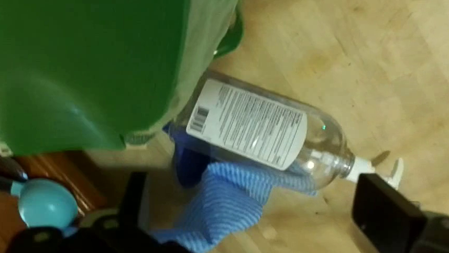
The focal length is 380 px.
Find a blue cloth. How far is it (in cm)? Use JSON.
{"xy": [224, 209], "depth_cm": 46.4}
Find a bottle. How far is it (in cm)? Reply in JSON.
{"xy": [245, 125], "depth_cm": 44.2}
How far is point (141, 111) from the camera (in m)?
0.27
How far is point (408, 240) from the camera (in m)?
0.12
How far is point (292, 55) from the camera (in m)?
0.45
